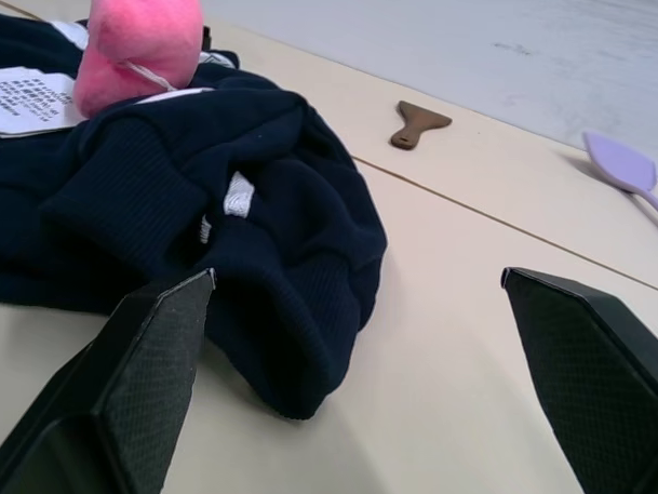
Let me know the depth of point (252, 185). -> Close to 18.2 centimeters.
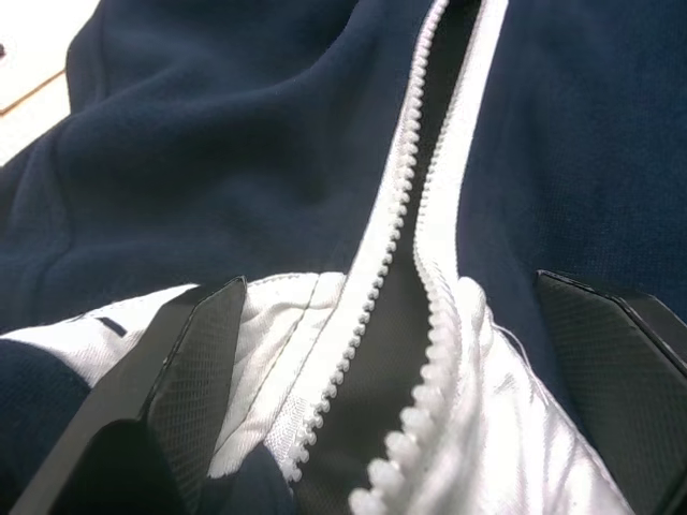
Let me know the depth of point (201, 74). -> Close to 12.6 centimeters.
